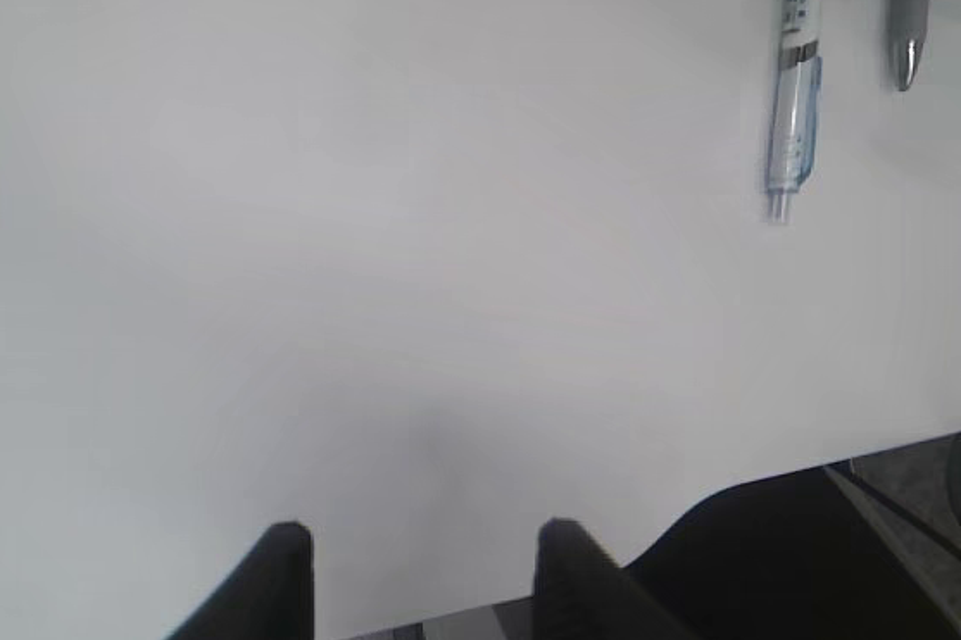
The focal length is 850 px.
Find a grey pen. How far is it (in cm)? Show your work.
Location: (904, 26)
Opposite edges: (884, 30), (927, 33)
Span in the image = sqrt((927 - 884)^2 + (33 - 30)^2) = 43 px
Real span ≈ 1.3 cm
Depth = focal length * real span / span in the image = 850 * 1.3 / 43 = 25.7 cm
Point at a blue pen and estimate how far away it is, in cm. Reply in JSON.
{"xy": [792, 104], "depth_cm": 27.2}
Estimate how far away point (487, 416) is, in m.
0.295
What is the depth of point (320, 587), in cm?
30.4
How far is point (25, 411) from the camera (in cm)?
28.1
